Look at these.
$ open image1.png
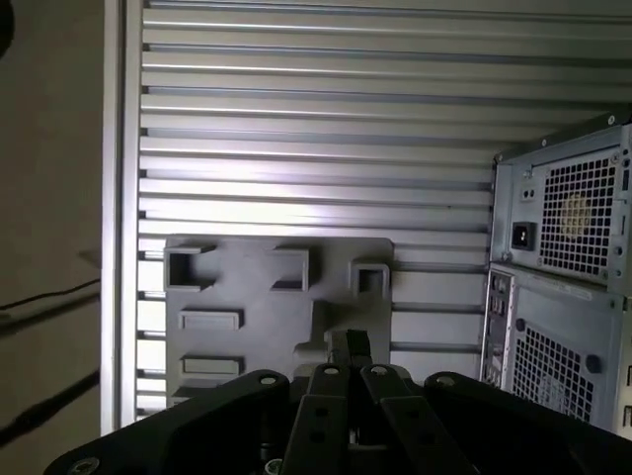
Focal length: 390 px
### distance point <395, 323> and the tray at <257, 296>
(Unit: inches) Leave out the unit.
5.3

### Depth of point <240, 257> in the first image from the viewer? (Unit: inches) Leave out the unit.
14.6

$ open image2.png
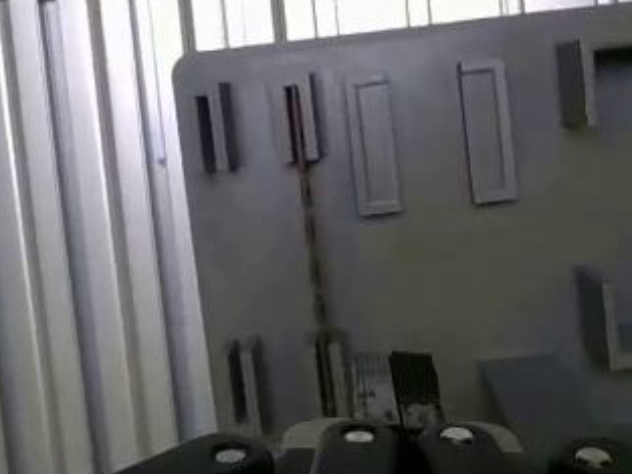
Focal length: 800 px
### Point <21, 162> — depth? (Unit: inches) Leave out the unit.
13.8

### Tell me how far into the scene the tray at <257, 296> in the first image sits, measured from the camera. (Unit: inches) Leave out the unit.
14.6

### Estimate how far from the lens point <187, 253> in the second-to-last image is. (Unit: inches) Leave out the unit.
13.1

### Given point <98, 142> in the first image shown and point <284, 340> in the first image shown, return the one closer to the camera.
point <284, 340> in the first image shown

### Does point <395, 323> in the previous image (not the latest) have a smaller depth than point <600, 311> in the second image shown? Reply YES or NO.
NO

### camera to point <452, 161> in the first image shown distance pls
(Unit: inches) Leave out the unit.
14.4

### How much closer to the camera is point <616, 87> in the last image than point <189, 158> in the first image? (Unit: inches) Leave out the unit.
2.0

